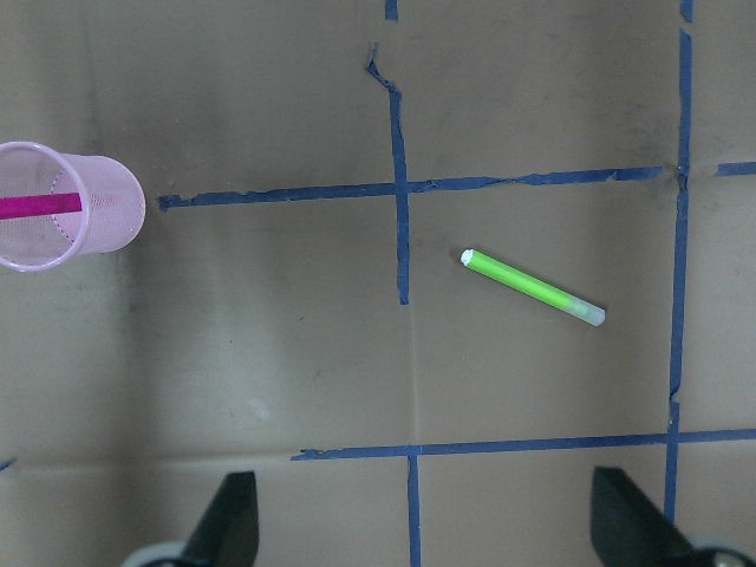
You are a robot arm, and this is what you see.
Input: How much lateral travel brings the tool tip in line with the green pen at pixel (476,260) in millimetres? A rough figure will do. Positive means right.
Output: 69
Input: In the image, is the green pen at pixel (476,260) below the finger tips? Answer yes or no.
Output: No
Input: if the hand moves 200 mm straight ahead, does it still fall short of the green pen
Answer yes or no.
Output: Yes
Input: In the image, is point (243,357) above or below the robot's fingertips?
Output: Above
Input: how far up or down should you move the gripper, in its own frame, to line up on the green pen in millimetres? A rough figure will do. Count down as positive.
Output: -50
